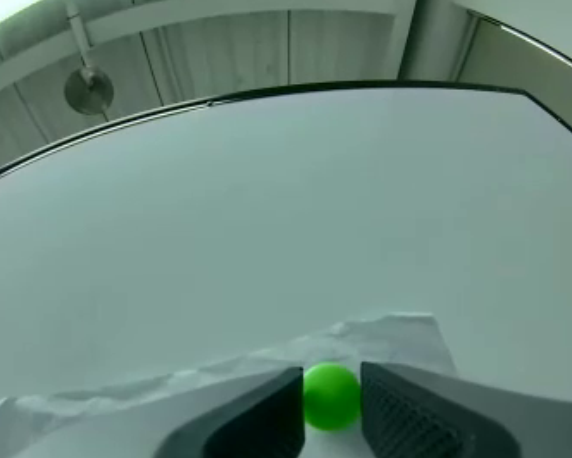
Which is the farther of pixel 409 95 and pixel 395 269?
pixel 409 95

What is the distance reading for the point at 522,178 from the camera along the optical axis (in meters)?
0.20

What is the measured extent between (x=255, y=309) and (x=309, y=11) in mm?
1584

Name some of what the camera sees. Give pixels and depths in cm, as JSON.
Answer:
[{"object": "magnet", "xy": [335, 396], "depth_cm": 10.1}]

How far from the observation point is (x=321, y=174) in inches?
7.99

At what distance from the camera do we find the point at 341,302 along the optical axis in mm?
139

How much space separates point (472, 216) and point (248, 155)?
19.1 cm

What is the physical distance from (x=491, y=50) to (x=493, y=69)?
0.11 m

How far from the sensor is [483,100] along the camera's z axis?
0.30 m

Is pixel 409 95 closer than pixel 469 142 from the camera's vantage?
No

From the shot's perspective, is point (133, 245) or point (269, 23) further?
point (269, 23)

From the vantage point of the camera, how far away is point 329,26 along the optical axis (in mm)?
1244

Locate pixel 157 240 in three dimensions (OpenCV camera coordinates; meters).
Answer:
(-0.087, 0.007, 0.172)

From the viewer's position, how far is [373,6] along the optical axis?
40.62 inches

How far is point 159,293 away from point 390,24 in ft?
5.41

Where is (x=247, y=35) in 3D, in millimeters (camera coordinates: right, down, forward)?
(-238, -1021, 1215)

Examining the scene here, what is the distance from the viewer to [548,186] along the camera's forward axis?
188 millimetres

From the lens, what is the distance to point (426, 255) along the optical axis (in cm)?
15.2
